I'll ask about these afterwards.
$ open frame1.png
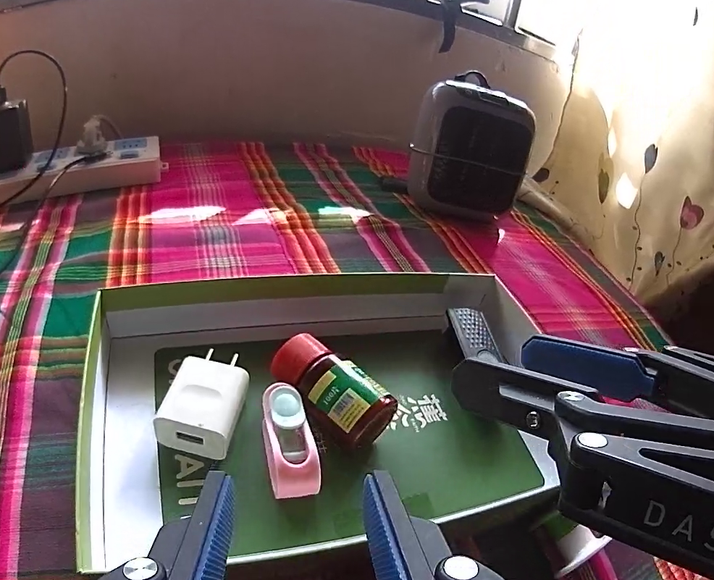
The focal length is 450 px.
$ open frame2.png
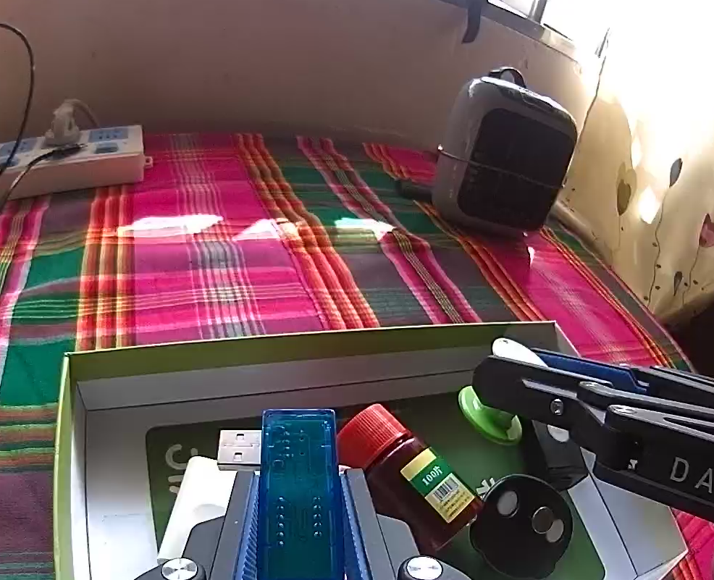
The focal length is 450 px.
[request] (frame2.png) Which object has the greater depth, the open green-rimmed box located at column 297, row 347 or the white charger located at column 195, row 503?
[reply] The open green-rimmed box.
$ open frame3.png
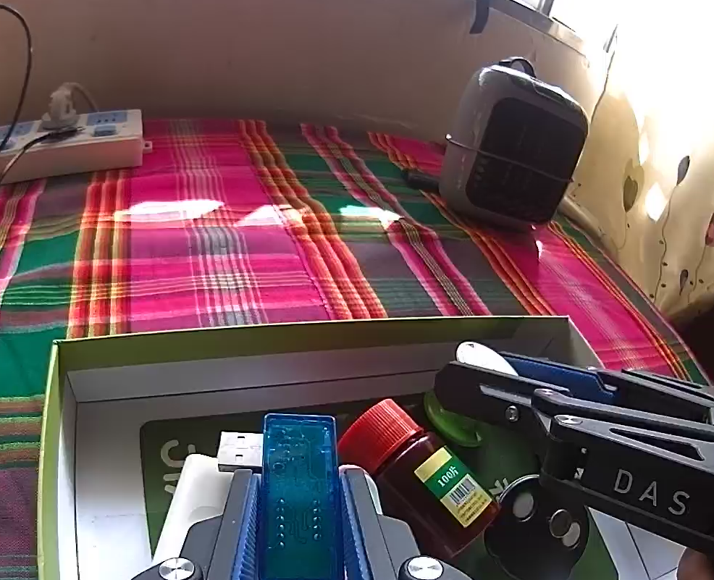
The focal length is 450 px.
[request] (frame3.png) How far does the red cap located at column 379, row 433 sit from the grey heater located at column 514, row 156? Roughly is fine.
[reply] 28 centimeters.
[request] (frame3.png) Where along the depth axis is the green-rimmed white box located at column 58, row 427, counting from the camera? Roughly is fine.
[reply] 11 centimeters.
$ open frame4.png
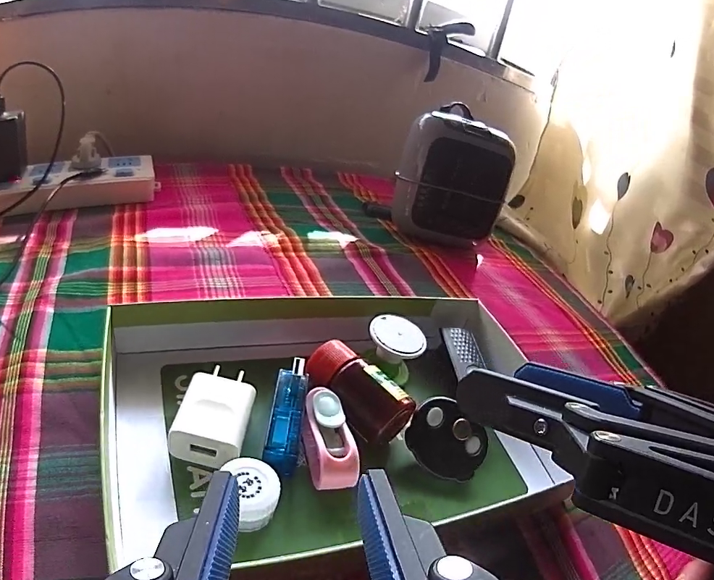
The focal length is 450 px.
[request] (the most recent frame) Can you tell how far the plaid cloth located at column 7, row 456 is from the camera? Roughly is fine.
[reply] 15 centimeters.
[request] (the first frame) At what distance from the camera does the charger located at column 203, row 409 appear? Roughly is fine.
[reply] 17 centimeters.
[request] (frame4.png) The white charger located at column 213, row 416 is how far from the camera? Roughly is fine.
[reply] 18 centimeters.
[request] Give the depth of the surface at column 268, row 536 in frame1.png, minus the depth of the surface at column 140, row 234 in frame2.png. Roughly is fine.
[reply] -10 centimeters.
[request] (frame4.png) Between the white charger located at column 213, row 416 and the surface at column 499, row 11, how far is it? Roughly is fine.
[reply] 67 centimeters.
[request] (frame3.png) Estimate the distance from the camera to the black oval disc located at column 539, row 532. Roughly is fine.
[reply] 14 centimeters.
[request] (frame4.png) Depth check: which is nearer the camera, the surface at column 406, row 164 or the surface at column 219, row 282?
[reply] The surface at column 219, row 282.
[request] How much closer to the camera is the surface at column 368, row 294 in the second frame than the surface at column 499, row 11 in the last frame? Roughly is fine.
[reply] 29 centimeters.
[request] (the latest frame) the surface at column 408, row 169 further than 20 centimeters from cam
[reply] Yes.
